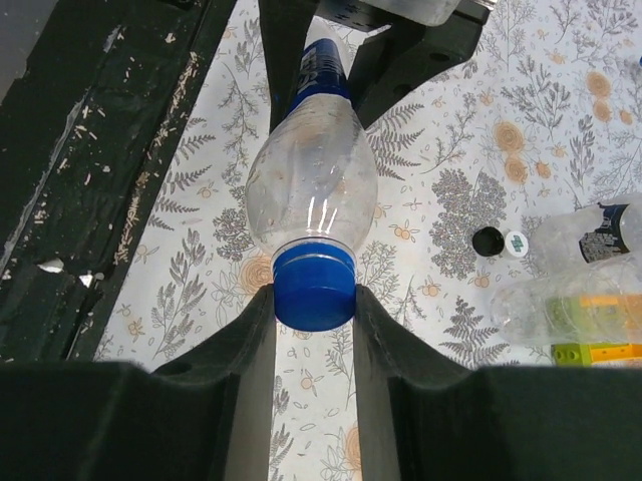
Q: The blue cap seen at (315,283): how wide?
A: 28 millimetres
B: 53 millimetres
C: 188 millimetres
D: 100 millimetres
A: A
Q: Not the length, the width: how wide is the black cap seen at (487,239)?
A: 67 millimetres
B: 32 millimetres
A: B
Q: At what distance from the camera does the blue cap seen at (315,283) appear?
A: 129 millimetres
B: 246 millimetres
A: A
